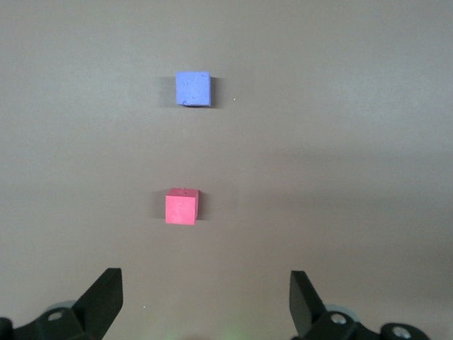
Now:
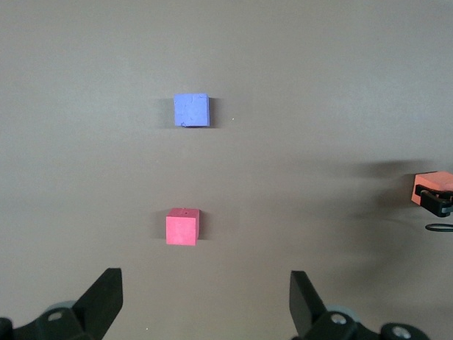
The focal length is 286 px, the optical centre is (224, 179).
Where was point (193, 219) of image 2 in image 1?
[193, 199]
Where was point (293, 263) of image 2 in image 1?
[289, 244]
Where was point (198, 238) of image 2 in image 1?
[197, 218]
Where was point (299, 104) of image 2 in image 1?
[301, 86]
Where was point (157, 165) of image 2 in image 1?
[157, 144]
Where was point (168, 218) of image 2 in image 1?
[167, 198]
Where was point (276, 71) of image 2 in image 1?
[279, 52]
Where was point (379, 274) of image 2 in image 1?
[372, 257]
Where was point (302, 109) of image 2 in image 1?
[304, 91]
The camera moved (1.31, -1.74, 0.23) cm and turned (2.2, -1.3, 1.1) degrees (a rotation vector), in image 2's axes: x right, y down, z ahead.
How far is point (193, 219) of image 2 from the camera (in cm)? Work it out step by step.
In image 1: (193, 199)
Lens distortion: small
Without the rotation = (193, 199) rotated by (-2.2, 1.3, -1.1) degrees = (200, 211)
Shift in y = 211 - 219 = -8 px, too small to triangulate
Depth by eye ≈ 56.6 cm
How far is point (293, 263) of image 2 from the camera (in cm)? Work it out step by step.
In image 1: (289, 244)
Lens distortion: small
Without the rotation = (289, 244) rotated by (-2.2, 1.3, -1.1) degrees = (298, 255)
Shift in y = 255 - 263 = -8 px, too small to triangulate
Depth by eye ≈ 63.9 cm
